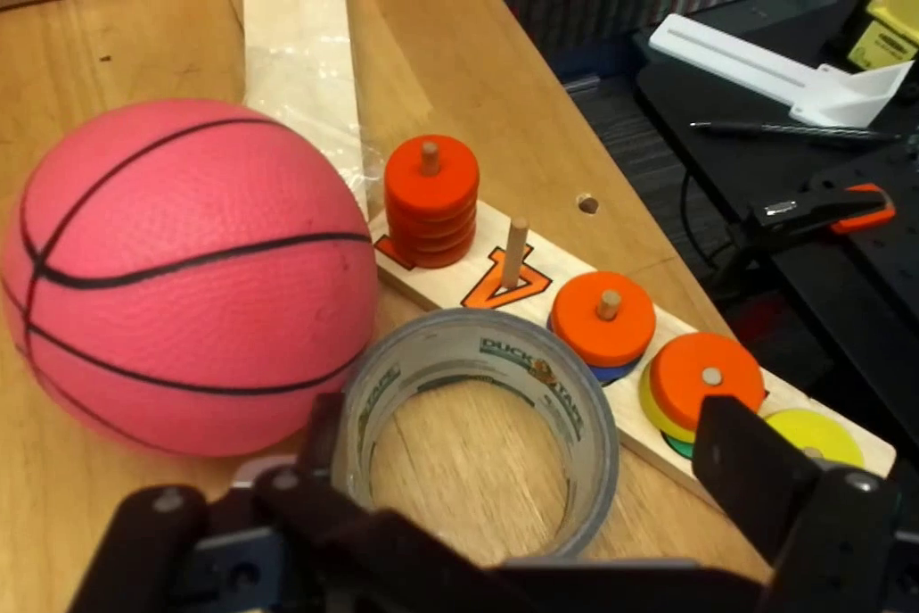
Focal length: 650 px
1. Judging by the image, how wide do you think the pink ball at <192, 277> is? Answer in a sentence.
A gripper closing on the pink ball at <192, 277> needs an opening of about 10.7 cm.
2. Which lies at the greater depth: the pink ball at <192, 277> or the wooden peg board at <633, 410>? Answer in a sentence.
Ranking the pink ball at <192, 277> and the wooden peg board at <633, 410> by depth, the farther comes out as the wooden peg board.
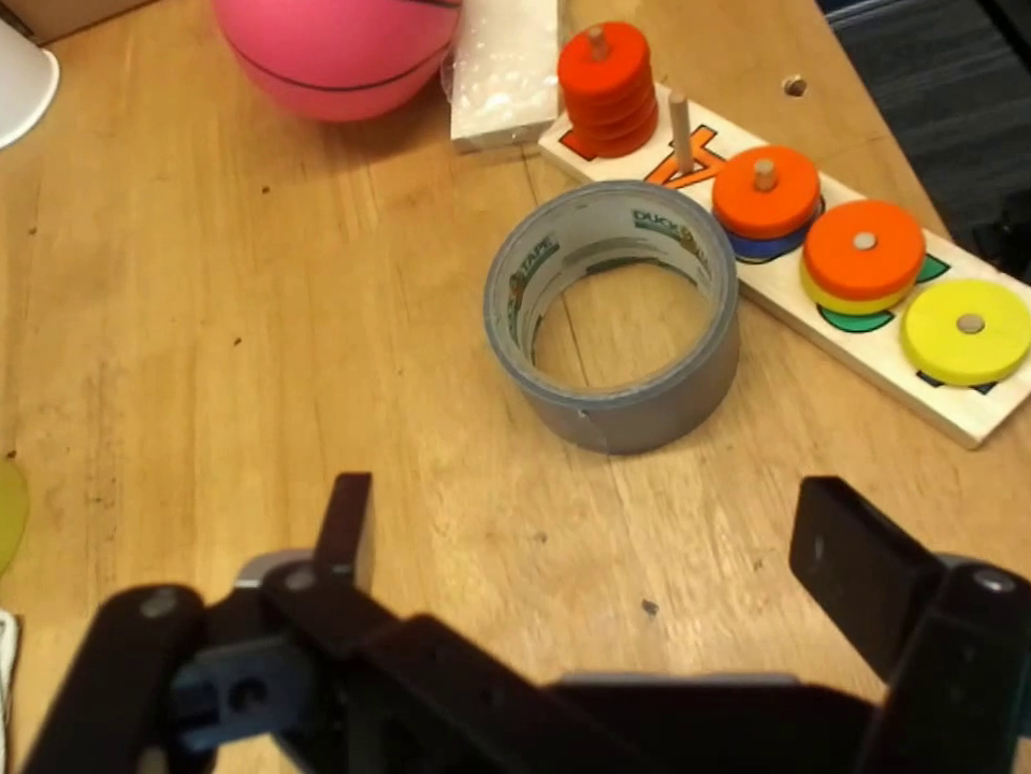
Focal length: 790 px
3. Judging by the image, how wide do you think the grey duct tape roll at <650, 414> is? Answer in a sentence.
A gripper closing on the grey duct tape roll at <650, 414> needs an opening of about 8.8 cm.
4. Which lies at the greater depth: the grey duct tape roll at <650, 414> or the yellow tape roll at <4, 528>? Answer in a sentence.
Ranking the grey duct tape roll at <650, 414> and the yellow tape roll at <4, 528> by depth, the farther comes out as the yellow tape roll.
